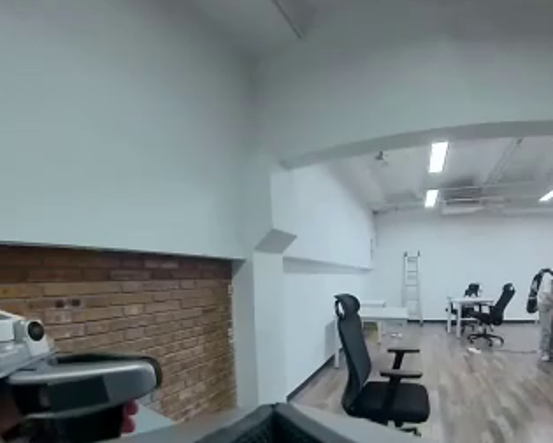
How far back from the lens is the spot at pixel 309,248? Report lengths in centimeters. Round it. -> ~293cm
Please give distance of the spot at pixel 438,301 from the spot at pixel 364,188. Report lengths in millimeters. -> ~3421mm
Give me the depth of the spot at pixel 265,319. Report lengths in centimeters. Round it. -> ~185cm
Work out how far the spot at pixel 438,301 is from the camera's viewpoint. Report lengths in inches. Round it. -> ~232in
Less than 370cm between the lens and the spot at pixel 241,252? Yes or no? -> yes
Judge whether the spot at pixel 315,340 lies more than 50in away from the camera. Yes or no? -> yes
